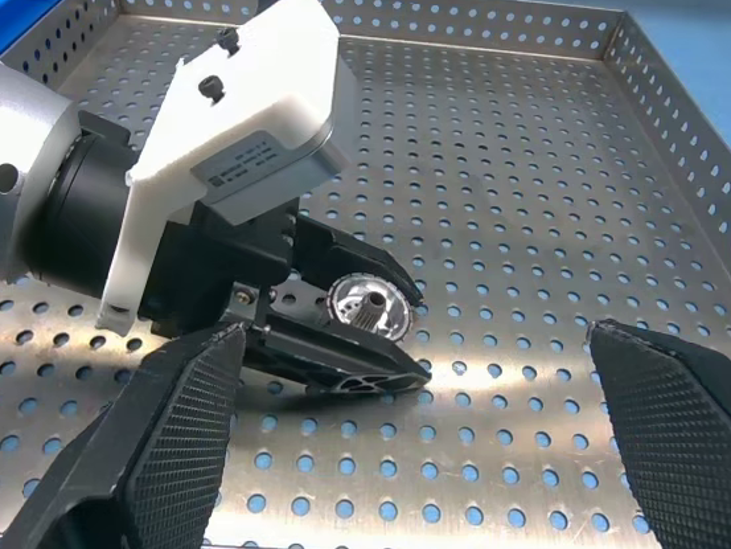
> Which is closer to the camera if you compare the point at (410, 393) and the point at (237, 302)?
Comparing how far the point at (410, 393) and the point at (237, 302) are from the camera, the nearer is the point at (237, 302).
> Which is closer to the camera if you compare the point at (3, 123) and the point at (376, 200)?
Comparing how far the point at (3, 123) and the point at (376, 200) are from the camera, the nearer is the point at (3, 123).
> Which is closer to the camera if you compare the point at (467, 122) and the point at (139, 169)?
Comparing how far the point at (467, 122) and the point at (139, 169) are from the camera, the nearer is the point at (139, 169).
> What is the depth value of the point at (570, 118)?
Measured from the camera, the point at (570, 118) is 37.9 cm away.
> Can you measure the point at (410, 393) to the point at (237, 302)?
The direct distance between the point at (410, 393) and the point at (237, 302) works out to 8.8 cm.
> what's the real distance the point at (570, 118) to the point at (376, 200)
Taking depth into account, the point at (570, 118) and the point at (376, 200) are 18.2 cm apart.
